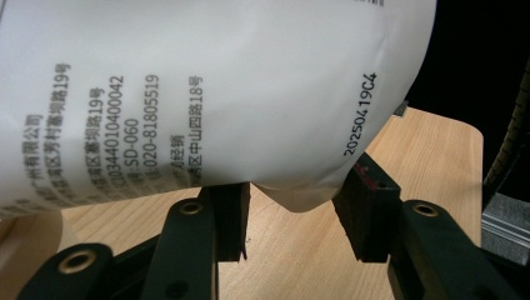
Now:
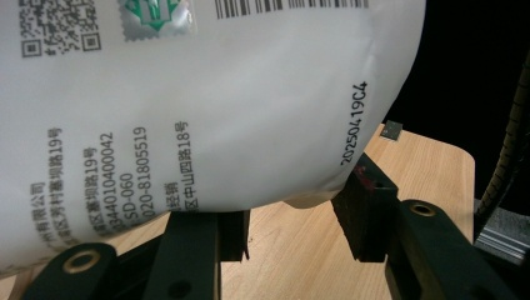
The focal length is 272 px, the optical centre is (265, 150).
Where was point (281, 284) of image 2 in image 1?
[284, 250]
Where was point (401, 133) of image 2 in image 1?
[407, 109]
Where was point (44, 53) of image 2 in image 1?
out of view
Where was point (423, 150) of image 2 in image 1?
[429, 125]
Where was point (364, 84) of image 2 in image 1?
moved
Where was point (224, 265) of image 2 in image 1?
hidden
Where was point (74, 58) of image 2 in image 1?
out of view
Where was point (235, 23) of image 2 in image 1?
out of view
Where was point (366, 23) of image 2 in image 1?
moved
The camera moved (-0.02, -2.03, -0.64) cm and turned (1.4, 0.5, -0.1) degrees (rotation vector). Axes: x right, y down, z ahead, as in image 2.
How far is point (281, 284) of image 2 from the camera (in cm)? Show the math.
Same point in image 1: (284, 250)
Lens distortion: small
Corrected for the turn = (284, 250) rotated by (-1.4, -0.5, 0.1) degrees = (282, 258)
Disparity in y = 258 - 284 = -26 px
Pixels from centre = 258 - 150 = 108 px
Depth = (focal length * move down - pixels from centre * move ahead) / disparity = (272 * (-2.03) - 108 * (-0.64)) / (-26) = (-552.16 - (-69.12)) / (-26) = -483.04 / (-26) = 18.6 cm
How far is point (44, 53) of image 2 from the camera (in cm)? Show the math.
Same point in image 1: out of view, so can't triangulate
Estimated depth ≈ 5.7 cm
